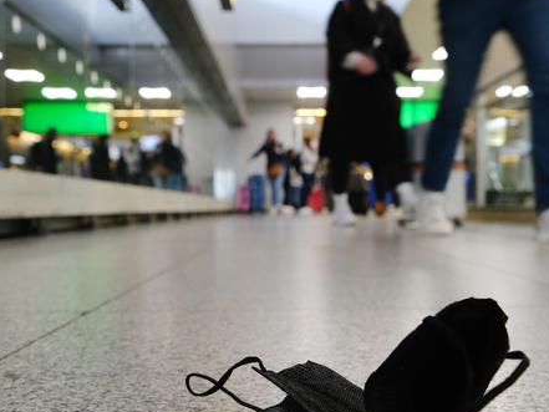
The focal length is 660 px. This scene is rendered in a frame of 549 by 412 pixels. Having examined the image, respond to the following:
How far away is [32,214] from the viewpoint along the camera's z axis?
4706 mm

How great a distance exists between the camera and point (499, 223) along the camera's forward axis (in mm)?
7835

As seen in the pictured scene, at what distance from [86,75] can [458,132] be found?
420cm

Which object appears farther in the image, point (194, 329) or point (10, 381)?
point (194, 329)

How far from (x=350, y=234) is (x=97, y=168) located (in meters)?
2.99

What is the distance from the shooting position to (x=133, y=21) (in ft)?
26.3

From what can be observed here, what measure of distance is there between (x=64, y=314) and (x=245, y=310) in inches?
15.1

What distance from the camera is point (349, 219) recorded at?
22.8 feet

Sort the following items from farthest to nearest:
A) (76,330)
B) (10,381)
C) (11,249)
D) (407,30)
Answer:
1. (407,30)
2. (11,249)
3. (76,330)
4. (10,381)

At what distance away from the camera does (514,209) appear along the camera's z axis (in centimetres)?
844

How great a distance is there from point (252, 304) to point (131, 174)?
7.13m

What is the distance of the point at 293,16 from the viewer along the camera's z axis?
17973 millimetres

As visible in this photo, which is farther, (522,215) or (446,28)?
(522,215)

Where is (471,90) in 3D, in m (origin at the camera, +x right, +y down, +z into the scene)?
(1.17, -0.69, 3.97)

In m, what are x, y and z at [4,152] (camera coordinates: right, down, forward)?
(-1.88, -0.37, 4.56)

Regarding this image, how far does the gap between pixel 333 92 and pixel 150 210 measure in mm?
4429

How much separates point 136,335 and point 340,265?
144 centimetres

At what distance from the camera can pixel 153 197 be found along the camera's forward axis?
9713 mm

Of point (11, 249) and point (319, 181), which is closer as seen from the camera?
point (11, 249)

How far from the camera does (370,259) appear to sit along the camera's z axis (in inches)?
110

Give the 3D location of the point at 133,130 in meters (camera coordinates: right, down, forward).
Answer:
(-1.86, -1.00, 8.74)

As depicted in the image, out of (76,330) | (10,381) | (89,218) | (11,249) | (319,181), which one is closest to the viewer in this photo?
(10,381)

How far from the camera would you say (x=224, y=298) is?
5.32 feet
